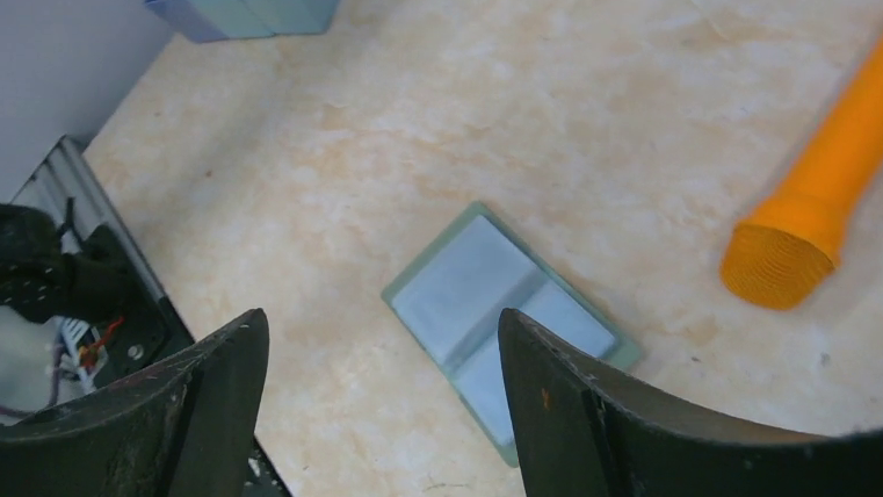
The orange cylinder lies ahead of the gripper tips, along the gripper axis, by 8.5 cm.
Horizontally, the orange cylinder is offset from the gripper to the right.
